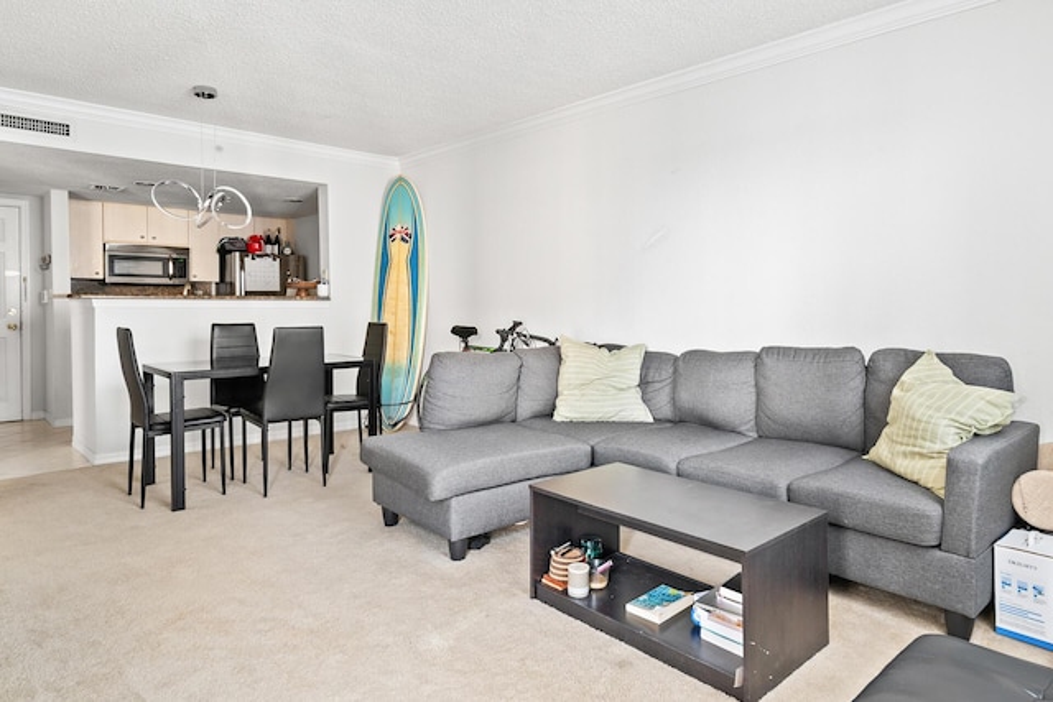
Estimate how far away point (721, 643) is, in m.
1.94
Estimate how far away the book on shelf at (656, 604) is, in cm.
214.8
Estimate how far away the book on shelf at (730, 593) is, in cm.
204.5
